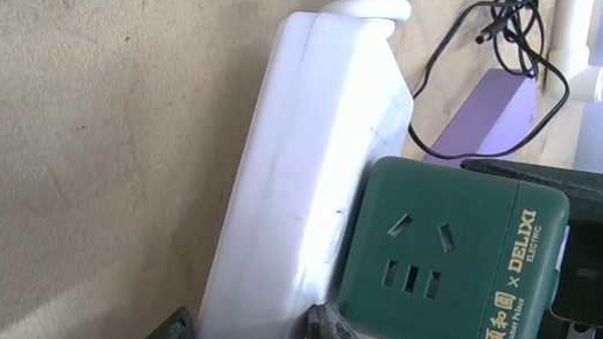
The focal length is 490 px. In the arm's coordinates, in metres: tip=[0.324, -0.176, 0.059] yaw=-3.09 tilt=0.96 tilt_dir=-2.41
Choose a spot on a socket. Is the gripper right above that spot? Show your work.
Socket: at (295, 181)
Spot straight below the gripper: (258, 311)
Offset right in the image: about 0.006 m
Offset up in the image: about 0.040 m
Image right, in the arm's axes = (cos(yaw), sin(yaw)) = (cos(-3.09), sin(-3.09)) = (-0.999, -0.052)
Image up, in the arm's axes = (-sin(yaw), cos(yaw)) = (0.052, -0.999)
Move = offset right * image right + offset up * image up = 0.006 * (-0.999, -0.052) + 0.040 * (0.052, -0.999) = (-0.004, -0.040) m
New position = tip + move = (0.324, -0.176) + (-0.004, -0.040) = (0.320, -0.216) m
Length of the move = sqrt((-0.004)^2 + (-0.040)^2) = 0.040 m
Lined up (within 0.02 m)? 0.040 >= 0.02, so no
